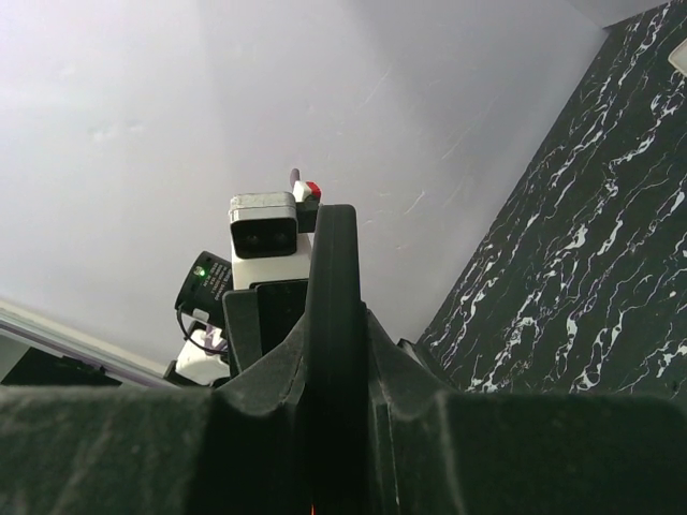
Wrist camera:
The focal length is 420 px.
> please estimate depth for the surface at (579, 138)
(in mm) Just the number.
707
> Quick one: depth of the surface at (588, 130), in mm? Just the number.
692
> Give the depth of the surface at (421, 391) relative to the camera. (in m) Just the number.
0.08
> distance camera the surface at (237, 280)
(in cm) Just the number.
28
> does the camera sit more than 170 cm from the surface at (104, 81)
No
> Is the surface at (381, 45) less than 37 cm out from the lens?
No
